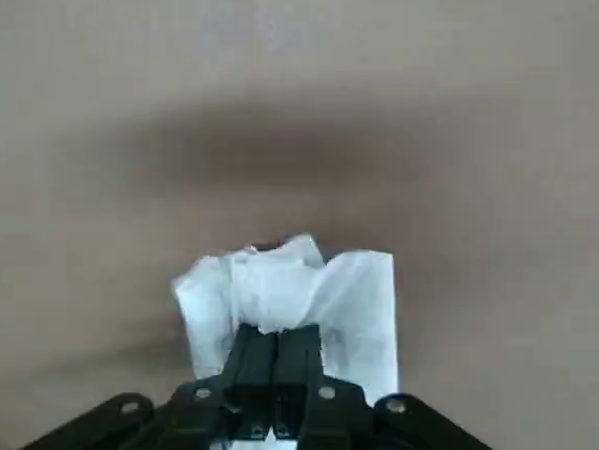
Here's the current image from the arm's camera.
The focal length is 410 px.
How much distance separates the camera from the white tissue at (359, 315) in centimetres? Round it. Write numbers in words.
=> Sixteen centimetres.
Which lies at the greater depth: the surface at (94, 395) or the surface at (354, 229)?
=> The surface at (94, 395).
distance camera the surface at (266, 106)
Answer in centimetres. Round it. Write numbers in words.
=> Fourteen centimetres.
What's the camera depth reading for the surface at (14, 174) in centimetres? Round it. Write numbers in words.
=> Fourteen centimetres.
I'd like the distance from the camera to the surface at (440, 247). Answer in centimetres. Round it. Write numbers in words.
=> Sixteen centimetres.
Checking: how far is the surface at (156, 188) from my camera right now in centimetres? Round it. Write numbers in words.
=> Fifteen centimetres.
